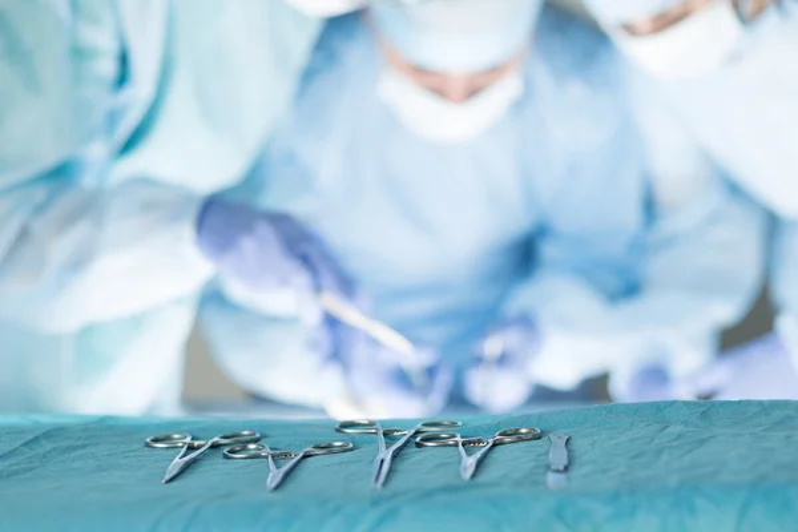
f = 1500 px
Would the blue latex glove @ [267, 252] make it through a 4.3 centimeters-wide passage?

No

